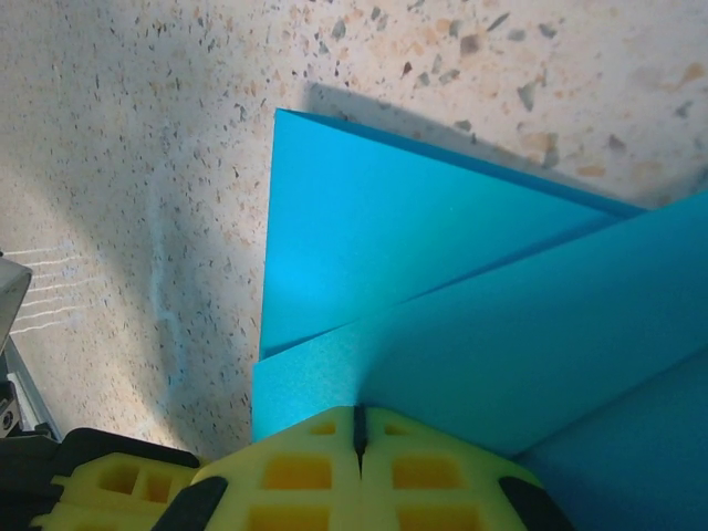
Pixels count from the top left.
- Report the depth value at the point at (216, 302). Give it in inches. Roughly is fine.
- 5 inches
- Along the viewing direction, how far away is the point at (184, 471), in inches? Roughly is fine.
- 5 inches
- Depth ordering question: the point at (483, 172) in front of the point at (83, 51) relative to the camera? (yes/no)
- Yes
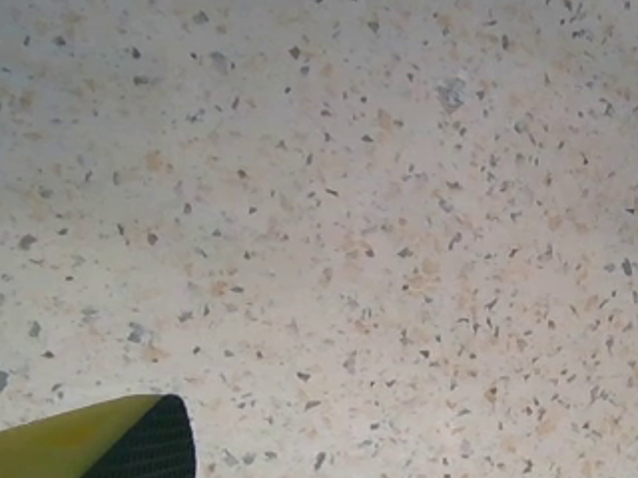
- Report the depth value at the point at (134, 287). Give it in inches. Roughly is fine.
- 7 inches
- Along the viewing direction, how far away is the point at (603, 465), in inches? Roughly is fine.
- 9 inches
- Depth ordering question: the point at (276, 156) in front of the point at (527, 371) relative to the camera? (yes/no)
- Yes
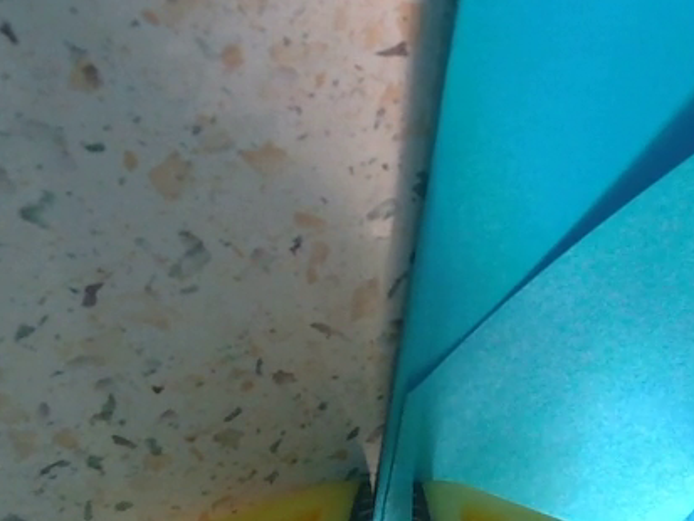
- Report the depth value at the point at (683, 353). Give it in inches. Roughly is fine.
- 4 inches
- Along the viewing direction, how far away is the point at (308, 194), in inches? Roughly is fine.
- 3 inches
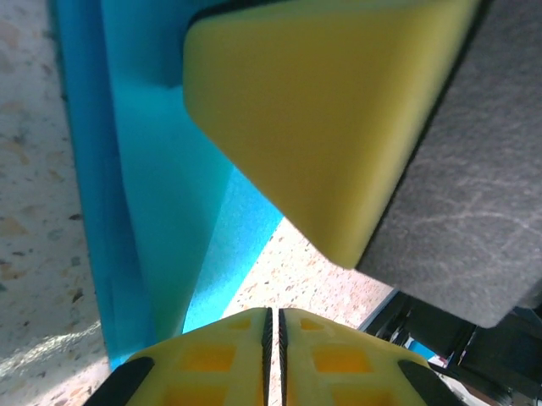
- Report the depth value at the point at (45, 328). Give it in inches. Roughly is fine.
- 3 inches
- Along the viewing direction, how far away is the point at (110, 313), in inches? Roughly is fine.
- 3 inches
